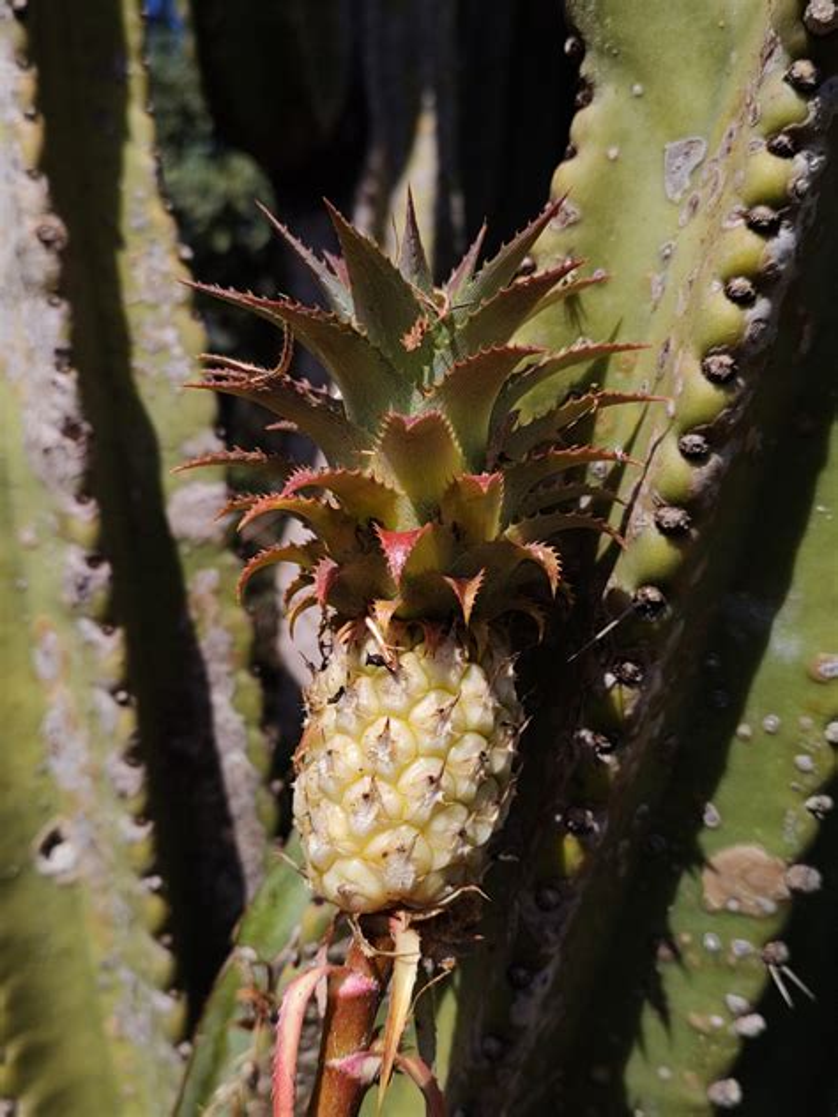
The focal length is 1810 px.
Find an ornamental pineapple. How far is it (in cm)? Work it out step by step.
Position in the image: (418, 545)
Endpoints: (396, 905), (412, 211)
Size in pixels = √((412 − 396)² + (905 − 211)²) = 694 px
True size ≈ 18.3 cm
Depth = focal length × true size / size in pixels = 1810 × 18.3 / 694 = 47.7 cm
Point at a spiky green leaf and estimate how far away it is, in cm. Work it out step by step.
Position in the image: (331, 352)
Endpoints: (193, 283), (405, 405)
Size in pixels = √((405 − 193)² + (405 − 283)²) = 245 px
True size ≈ 6.5 cm
Depth = focal length × true size / size in pixels = 1810 × 6.5 / 245 = 48.0 cm
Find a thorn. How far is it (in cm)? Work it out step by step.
Position in the image: (601, 633)
Endpoints: (566, 661), (633, 607)
Size in pixels = √((633 − 566)² + (661 − 607)²) = 86 px
True size ≈ 2.4 cm
Depth = focal length × true size / size in pixels = 1810 × 2.4 / 86 = 50.5 cm
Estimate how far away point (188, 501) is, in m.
0.716
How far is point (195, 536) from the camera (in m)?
0.718
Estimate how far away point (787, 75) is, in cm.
47.4
